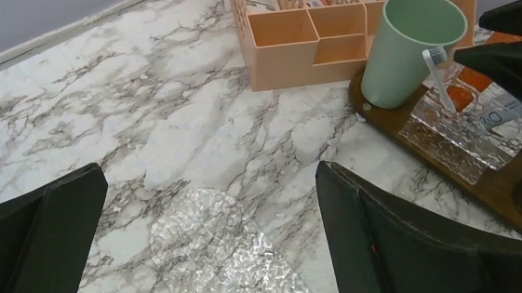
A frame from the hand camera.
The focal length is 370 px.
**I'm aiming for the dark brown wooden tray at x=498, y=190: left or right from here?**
right

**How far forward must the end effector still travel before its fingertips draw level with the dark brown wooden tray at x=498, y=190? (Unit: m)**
0.122 m

